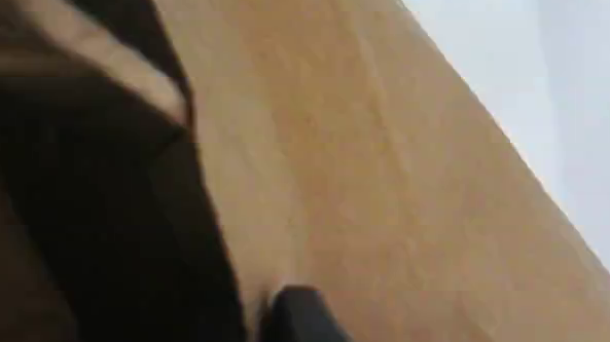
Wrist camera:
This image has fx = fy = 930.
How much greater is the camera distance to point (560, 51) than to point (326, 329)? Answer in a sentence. Along the viewing axis, point (560, 51) lies beyond point (326, 329) by 24.2 cm.
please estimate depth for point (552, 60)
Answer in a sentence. Seen from the camera, point (552, 60) lies at a depth of 34.6 cm.
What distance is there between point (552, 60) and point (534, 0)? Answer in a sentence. Point (552, 60) and point (534, 0) are 2.4 cm apart.
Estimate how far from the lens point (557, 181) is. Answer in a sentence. The camera depth at point (557, 181) is 33.9 cm.
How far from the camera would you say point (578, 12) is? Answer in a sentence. From the viewpoint of this photo, point (578, 12) is 34.5 cm away.
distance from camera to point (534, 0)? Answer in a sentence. Point (534, 0) has a depth from the camera of 35.3 cm.
